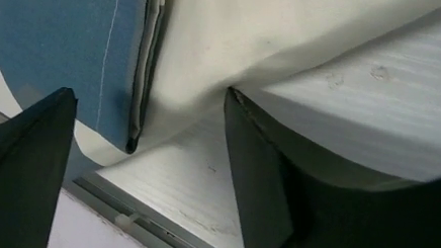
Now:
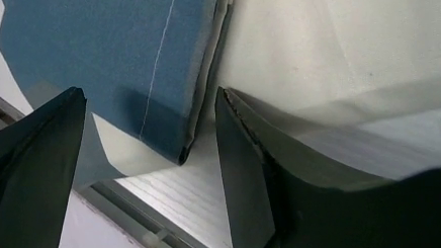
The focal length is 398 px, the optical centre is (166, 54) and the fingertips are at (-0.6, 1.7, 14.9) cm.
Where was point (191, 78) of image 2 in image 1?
[130, 72]
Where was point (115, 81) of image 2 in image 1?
[75, 79]
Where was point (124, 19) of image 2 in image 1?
[81, 22]
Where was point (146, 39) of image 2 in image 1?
[97, 40]
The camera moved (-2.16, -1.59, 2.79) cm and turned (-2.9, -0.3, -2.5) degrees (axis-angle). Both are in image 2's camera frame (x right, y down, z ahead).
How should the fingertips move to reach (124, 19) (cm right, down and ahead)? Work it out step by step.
Same point in image 1: (81, 22)
Lens distortion: small
With the camera's turn undone = (81, 22) rotated by (2.9, 0.3, 2.5) degrees = (85, -2)
Shift in x = 85 - 124 = -39 px
Pixels from centre = 85 - 166 = -81 px
Depth = (focal length * move right - pixels from centre * move ahead) / shift = (398 * (-2.16) - (-81) * 2.79) / (-39) = (-859.68 - (-225.99)) / (-39) = -633.69 / (-39) = 16.2 cm
Right of the camera = (x - centre x) * depth / focal length = (124 - 166) * 16.2 / 398 = -1.7 cm
Down from the camera = (y - centre y) * depth / focal length = (19 - 54) * 16.2 / 398 = -1.4 cm
Offset = (right, down, depth) - fingertips = (-1.7, -1.4, 16.2) - (-0.6, 1.7, 14.9) = (-1.1, -3.1, 1.3) cm
Would closing now pinch that exact spot? no
